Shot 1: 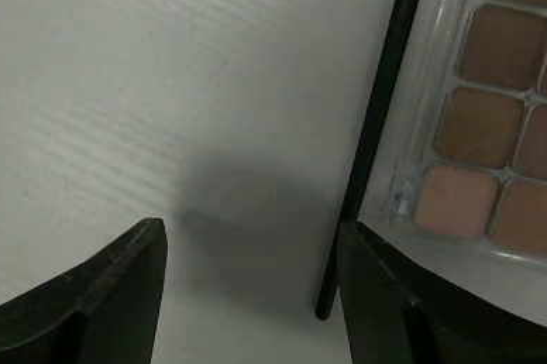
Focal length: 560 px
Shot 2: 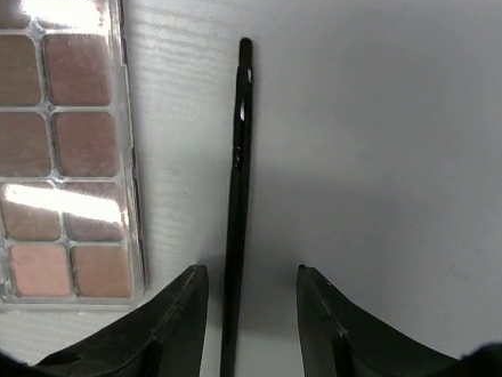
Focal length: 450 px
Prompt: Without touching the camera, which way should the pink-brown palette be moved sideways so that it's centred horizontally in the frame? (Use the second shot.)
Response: Right.

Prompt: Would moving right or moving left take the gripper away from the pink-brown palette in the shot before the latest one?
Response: Left.

